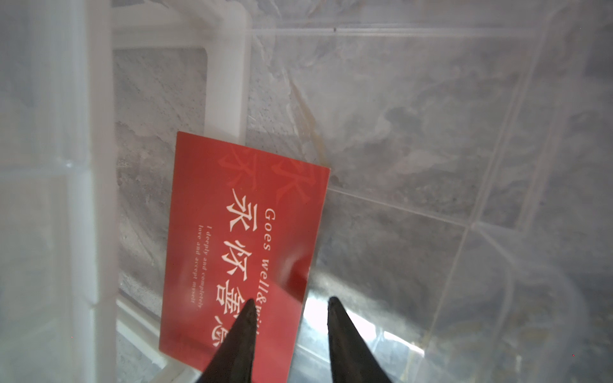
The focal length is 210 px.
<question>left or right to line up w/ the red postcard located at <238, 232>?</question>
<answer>Going by the photo, left.</answer>
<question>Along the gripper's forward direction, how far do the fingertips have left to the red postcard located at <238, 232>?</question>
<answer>Estimated 1.4 in.</answer>
